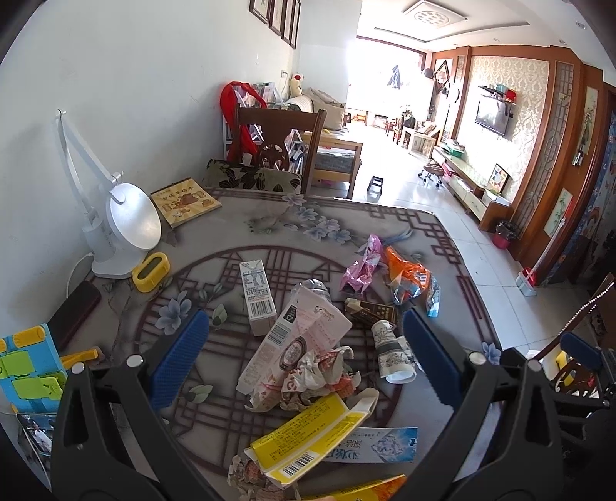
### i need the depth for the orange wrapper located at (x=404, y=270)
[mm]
404 millimeters

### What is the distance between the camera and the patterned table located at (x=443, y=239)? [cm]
57.8 centimeters

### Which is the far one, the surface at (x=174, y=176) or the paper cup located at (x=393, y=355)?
the surface at (x=174, y=176)

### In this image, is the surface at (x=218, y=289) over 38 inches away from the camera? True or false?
false

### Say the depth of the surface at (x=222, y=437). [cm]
20.7 centimeters

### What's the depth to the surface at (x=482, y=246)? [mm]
1903 millimeters

